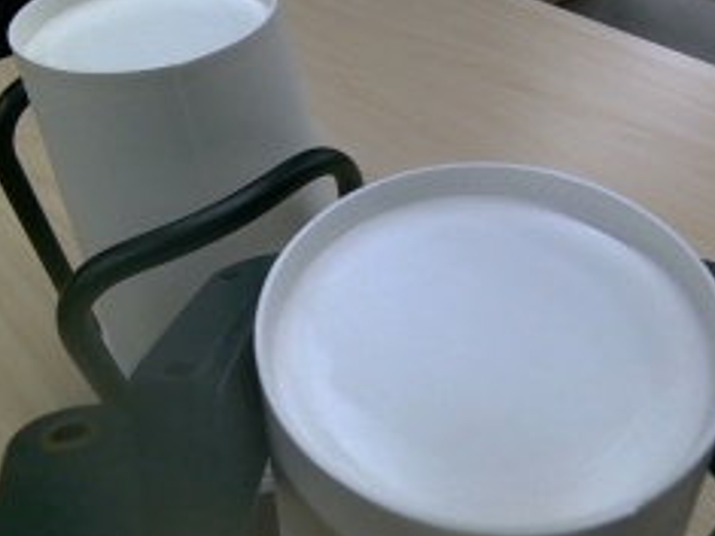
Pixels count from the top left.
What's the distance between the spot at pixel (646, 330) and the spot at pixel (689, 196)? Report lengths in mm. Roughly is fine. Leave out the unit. 270
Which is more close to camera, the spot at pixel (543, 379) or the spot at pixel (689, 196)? spot at pixel (543, 379)
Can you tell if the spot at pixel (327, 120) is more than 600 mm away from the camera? No.
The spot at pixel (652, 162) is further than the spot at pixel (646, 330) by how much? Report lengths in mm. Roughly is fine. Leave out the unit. 255
